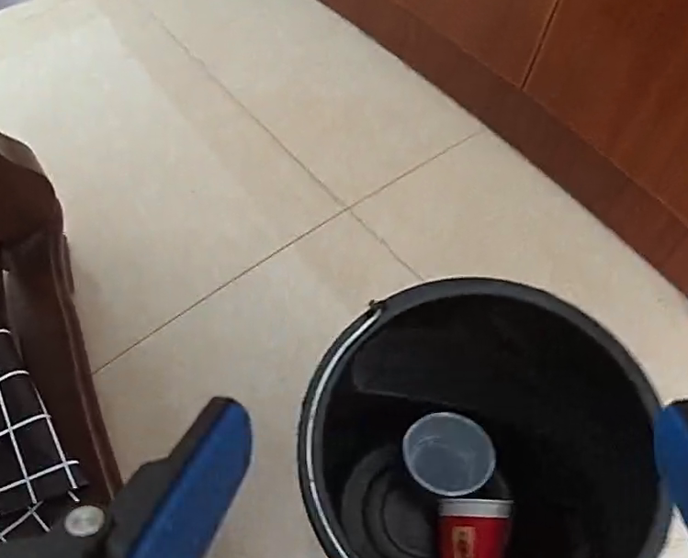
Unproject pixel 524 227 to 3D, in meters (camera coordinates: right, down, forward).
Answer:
(0.242, -0.070, 0.729)

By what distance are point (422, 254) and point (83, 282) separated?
42.2cm

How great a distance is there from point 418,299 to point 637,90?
1.412 feet

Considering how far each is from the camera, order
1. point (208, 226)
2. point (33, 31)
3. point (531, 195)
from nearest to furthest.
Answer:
1. point (208, 226)
2. point (531, 195)
3. point (33, 31)

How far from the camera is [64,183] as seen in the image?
2.330 feet

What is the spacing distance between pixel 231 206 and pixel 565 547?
54.6cm

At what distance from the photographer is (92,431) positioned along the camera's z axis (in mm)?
442

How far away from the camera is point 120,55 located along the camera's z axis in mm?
866

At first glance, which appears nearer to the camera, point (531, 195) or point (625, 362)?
point (625, 362)

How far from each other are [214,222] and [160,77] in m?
0.323

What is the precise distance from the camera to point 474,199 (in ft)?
2.460

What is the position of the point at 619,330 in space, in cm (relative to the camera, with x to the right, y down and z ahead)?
(34.8, 7.0, 65.2)

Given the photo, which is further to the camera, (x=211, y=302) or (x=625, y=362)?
(x=211, y=302)

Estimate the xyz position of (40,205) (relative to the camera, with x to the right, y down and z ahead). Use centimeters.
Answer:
(-32.4, -7.2, 52.8)

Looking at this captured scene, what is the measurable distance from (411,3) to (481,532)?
0.740m

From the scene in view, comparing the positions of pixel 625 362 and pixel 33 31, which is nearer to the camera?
pixel 625 362

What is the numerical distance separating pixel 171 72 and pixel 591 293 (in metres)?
0.724

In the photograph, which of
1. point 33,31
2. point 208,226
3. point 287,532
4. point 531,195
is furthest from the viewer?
point 33,31

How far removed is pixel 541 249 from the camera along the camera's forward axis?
0.712 meters

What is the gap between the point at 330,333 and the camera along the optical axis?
2.050 feet

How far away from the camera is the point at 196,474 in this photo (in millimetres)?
92

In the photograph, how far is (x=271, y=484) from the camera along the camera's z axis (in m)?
0.530

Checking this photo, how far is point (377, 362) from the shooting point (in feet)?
1.300
